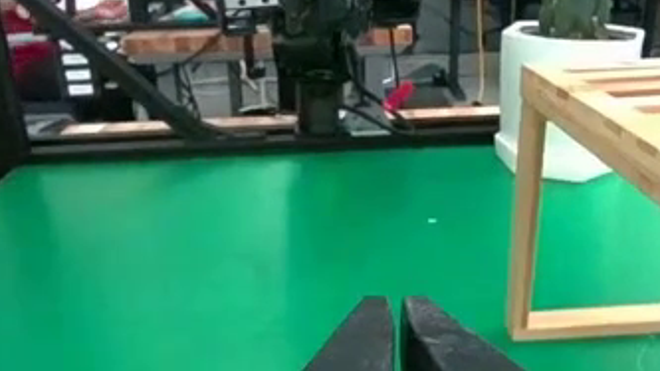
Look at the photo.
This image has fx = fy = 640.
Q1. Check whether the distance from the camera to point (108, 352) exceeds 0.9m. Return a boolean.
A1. False

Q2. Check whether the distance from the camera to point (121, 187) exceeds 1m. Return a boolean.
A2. False

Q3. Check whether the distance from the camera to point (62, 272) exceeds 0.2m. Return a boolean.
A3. True

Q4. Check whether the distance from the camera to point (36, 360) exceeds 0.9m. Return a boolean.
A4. False

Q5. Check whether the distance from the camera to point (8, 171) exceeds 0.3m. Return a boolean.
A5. True

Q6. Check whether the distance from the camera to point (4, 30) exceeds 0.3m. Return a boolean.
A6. True

